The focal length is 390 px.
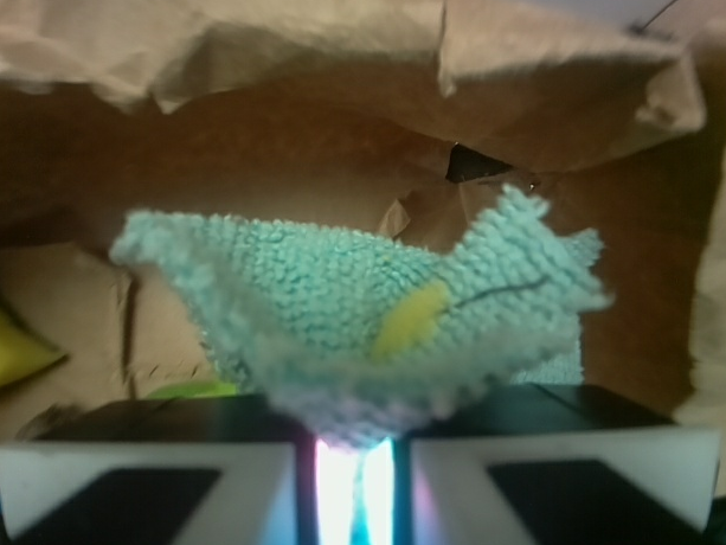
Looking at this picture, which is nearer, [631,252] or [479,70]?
[479,70]

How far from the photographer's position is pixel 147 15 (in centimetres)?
6.3

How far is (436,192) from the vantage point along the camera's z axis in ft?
0.598

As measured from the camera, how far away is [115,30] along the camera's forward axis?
0.207 feet

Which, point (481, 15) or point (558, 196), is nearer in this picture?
point (481, 15)

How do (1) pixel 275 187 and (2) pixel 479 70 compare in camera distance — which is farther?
(1) pixel 275 187

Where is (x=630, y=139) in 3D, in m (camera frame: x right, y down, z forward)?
(0.050, -0.025, 0.072)

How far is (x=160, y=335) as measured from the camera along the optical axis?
0.154 meters

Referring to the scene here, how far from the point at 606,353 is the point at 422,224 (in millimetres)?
88

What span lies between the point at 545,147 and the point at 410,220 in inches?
3.15

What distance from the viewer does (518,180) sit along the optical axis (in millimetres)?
175

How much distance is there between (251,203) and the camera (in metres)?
0.167

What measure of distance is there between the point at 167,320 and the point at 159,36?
4.69 inches

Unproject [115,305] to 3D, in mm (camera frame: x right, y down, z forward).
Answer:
(-99, 13, 148)

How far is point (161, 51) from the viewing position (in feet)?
0.209

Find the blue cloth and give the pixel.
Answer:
(358, 306)

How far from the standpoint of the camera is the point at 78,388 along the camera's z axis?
0.142 metres

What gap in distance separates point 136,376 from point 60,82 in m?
0.123
